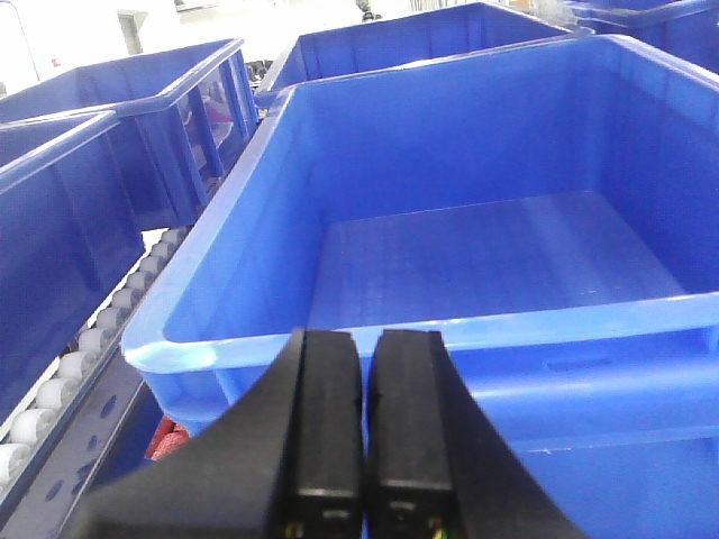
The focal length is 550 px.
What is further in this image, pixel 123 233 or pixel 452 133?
pixel 123 233

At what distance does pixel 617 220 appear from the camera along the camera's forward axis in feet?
1.732

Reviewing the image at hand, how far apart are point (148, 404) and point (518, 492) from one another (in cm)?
40.5

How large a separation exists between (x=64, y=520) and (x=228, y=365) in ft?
0.732

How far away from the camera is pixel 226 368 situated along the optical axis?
0.647ft

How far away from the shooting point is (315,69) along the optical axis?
3.119 ft

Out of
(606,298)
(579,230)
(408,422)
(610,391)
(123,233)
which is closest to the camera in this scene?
(408,422)

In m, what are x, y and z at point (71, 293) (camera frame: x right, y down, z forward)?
(-0.263, 0.048, 0.535)

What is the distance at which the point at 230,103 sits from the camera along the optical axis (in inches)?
35.71

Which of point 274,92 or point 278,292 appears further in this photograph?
point 274,92

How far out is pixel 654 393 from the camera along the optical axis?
18.1 centimetres

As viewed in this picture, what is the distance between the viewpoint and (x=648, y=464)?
0.231m

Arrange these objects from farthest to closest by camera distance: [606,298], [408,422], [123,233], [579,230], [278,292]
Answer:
[123,233]
[579,230]
[606,298]
[278,292]
[408,422]

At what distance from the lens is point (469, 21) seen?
0.929m

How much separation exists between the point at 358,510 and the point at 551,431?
0.430 ft

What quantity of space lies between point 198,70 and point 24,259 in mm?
364

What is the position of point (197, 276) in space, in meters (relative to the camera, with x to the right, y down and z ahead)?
(-0.070, 0.016, 0.258)

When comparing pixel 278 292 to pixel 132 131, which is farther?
pixel 132 131

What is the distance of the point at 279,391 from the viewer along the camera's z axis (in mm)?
96

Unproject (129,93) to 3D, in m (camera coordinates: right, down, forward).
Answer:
(-0.386, -0.265, 0.995)

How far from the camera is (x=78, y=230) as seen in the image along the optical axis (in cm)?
55.1

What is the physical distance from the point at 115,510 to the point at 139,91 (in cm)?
103.7

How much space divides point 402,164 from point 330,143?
80mm
